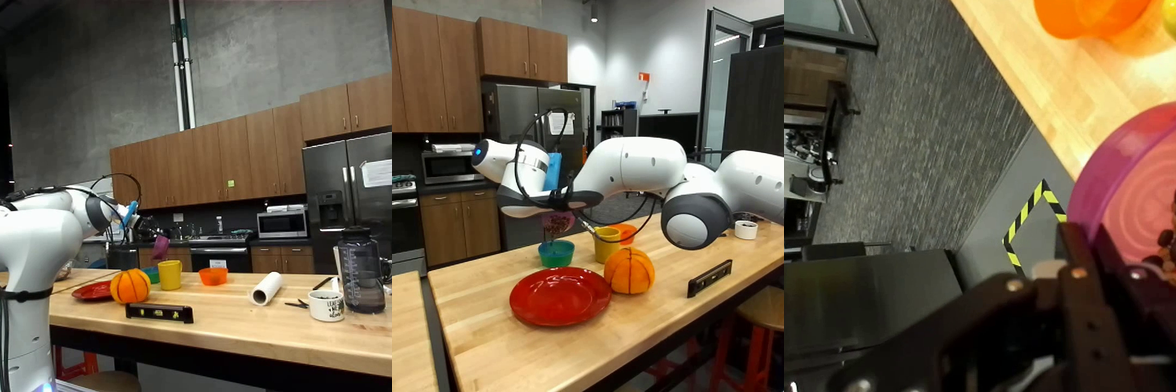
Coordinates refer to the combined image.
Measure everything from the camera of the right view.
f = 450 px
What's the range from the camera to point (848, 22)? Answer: 396 centimeters
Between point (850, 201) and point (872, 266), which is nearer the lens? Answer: point (872, 266)
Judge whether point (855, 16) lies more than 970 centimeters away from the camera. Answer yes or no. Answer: no
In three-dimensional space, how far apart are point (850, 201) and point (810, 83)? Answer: 120 centimeters
